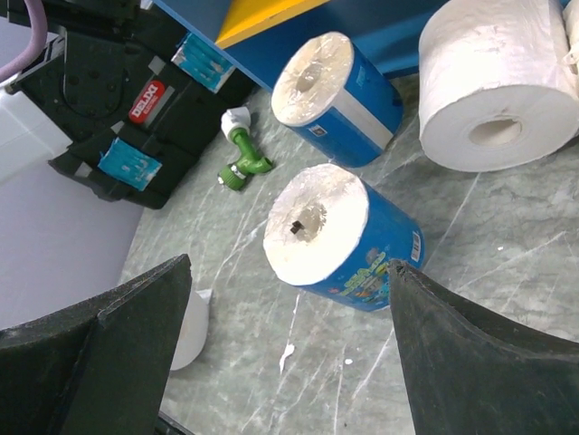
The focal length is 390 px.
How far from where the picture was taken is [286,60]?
0.59 metres

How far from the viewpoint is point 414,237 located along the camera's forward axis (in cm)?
34.6

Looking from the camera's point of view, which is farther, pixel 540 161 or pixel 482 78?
pixel 540 161

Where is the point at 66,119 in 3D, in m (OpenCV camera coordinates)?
(-0.159, -0.070, 0.283)

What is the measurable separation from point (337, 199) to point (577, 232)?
0.18 m

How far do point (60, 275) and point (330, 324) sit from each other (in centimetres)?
62.2

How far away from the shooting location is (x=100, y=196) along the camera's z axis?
0.72m

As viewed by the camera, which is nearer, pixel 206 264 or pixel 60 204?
pixel 206 264

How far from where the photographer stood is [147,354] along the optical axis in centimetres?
11.1

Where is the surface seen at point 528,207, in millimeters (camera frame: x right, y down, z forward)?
(194, -8, 310)

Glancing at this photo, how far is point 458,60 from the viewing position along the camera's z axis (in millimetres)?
275

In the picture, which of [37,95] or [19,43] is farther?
[19,43]

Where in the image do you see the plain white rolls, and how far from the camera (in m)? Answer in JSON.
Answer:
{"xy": [498, 86], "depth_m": 0.249}

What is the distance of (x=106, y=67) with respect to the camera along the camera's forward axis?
28.0cm

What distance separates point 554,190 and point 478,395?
11.59 inches

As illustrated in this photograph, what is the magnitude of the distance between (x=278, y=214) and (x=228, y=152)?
13.87 inches

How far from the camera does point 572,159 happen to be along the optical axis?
0.983ft

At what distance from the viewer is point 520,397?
0.184ft

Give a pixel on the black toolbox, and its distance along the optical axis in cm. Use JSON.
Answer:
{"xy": [128, 109], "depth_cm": 30.4}
